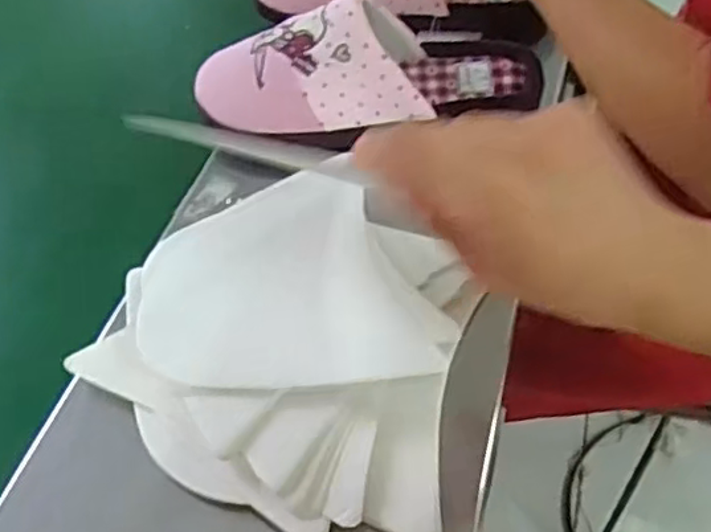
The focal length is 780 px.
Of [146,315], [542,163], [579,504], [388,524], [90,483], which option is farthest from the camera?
[579,504]

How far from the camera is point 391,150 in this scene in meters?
0.31

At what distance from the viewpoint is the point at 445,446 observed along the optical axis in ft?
1.31

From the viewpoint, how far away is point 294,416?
406mm

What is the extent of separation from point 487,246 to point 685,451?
38.87 inches

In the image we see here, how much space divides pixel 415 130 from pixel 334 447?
0.574 ft

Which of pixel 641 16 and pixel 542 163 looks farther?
pixel 641 16

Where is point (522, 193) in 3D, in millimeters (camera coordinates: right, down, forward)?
(61, -26, 286)

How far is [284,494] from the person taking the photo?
376 millimetres

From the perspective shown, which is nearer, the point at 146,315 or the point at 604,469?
the point at 146,315

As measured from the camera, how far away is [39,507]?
0.40 meters

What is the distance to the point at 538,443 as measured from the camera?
44.02 inches

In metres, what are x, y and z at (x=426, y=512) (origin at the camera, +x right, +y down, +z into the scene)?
(0.034, 0.118, 0.371)

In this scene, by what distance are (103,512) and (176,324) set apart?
0.11 metres

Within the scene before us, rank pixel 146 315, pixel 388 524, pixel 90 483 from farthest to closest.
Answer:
pixel 146 315
pixel 90 483
pixel 388 524

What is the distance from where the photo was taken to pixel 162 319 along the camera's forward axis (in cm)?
44.3

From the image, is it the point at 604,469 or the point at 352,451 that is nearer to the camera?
the point at 352,451

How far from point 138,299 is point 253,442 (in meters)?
0.13

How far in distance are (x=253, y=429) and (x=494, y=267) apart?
6.52 inches

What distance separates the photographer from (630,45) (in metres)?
0.47

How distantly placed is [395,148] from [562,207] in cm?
6.8

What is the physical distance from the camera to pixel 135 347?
17.17 inches

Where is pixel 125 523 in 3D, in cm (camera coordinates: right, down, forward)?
(-11.7, 13.0, 39.3)
